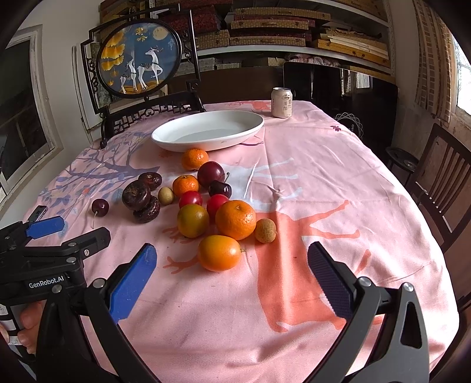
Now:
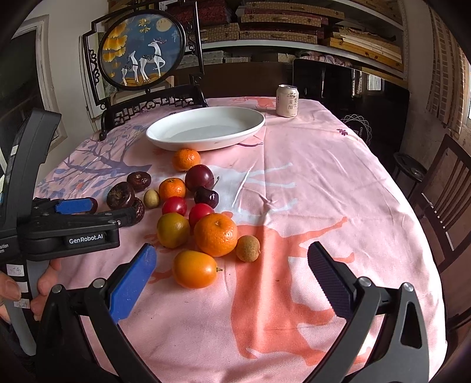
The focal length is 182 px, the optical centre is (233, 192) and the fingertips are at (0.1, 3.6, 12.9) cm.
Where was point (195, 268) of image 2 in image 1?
[221, 251]
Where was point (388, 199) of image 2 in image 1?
[383, 183]
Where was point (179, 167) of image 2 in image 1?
[189, 166]
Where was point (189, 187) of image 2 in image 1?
[201, 183]
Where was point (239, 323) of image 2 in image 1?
[266, 299]
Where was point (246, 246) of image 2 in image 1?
[265, 227]
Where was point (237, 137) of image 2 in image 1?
[240, 137]
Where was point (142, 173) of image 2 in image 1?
[153, 174]
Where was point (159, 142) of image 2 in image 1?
[166, 144]
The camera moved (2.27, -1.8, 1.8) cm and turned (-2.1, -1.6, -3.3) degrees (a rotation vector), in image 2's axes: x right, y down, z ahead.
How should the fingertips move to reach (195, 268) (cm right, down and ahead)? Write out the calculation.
Same point in image 1: (221, 251)
Lens distortion: too large to triangulate
Estimated depth: about 13.6 cm
Right of the camera: about -3.1 cm
Down from the camera: about 6.1 cm
Offset = (right, down, depth) - fingertips = (-3.1, 6.1, 13.6) - (0.1, 3.6, 12.9) = (-3.2, 2.5, 0.7) cm
Would closing now pinch that exact spot? no
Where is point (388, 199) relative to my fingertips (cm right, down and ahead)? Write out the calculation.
Same point in image 1: (383, 183)
Lens distortion: too large to triangulate
Estimated depth: about 20.0 cm
Right of the camera: about 23.6 cm
Down from the camera: about 1.0 cm
Offset = (right, down, depth) - fingertips = (23.6, 1.0, 20.0) - (0.1, 3.6, 12.9) = (23.5, -2.6, 7.1) cm
Would closing now pinch that exact spot? no
